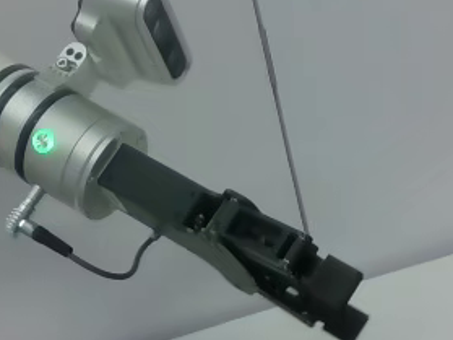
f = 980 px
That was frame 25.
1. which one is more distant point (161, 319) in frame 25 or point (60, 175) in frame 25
Point (161, 319) in frame 25, I'd say.
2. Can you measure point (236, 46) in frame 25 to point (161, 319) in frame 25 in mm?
Straight line: 229 millimetres.
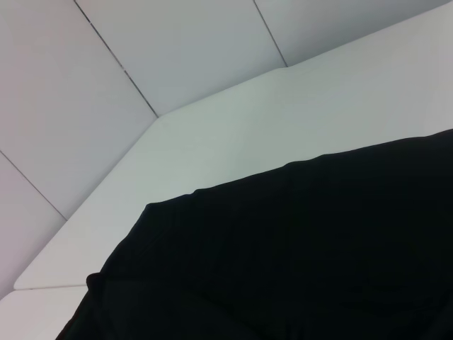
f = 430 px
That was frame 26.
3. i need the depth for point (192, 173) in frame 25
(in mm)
783 millimetres or so.
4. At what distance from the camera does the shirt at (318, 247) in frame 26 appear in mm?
Roughly 432 millimetres from the viewpoint.
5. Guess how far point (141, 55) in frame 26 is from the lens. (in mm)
Depth: 1041 millimetres.
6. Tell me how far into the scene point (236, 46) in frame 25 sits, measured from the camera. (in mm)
772 millimetres, roughly.
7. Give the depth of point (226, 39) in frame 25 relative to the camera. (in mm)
Estimated at 769 millimetres.
